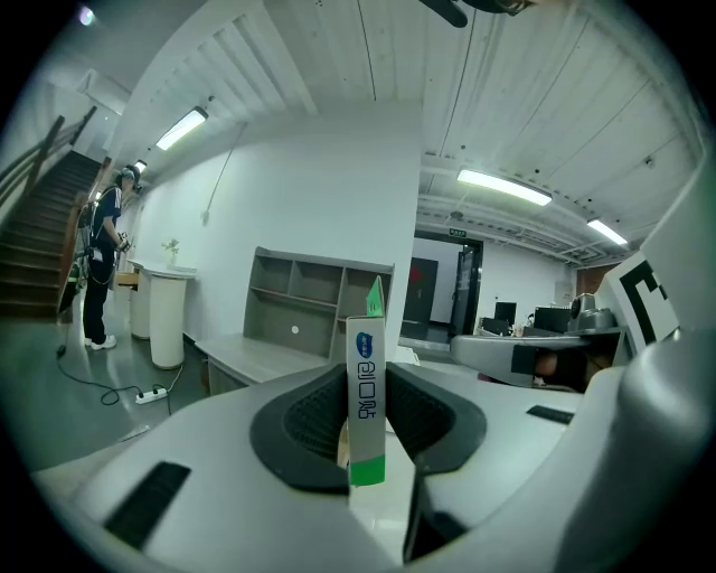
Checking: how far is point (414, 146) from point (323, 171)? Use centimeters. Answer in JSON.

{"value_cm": 68.9}

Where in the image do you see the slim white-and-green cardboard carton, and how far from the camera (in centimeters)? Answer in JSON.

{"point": [366, 392], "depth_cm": 10.0}

